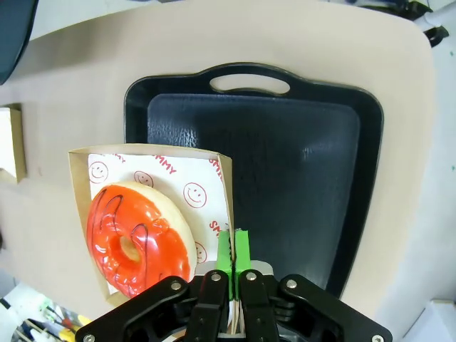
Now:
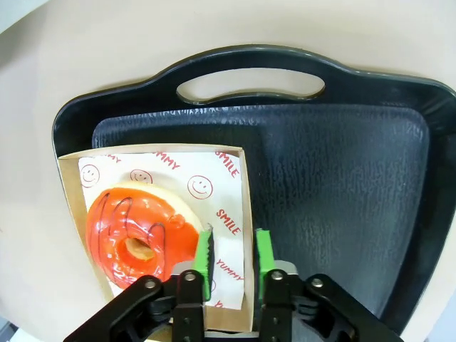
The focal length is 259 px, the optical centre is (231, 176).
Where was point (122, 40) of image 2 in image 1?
[178, 48]
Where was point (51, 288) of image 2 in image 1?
[74, 225]
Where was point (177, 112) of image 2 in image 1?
[207, 95]
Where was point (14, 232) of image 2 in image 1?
[54, 174]
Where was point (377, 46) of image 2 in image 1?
[328, 69]
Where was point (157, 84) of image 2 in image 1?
[200, 76]
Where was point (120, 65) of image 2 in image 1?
[175, 62]
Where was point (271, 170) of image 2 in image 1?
[256, 135]
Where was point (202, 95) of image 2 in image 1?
[223, 87]
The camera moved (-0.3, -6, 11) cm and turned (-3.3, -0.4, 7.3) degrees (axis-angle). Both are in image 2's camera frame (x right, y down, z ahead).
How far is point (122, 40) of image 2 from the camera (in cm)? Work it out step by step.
Match in image 1: (178, 48)
Lens distortion: too large to triangulate
Estimated depth ≈ 15.1 cm
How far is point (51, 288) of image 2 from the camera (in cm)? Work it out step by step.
Match in image 1: (74, 225)
Lens distortion: too large to triangulate
Estimated depth ≈ 27.5 cm
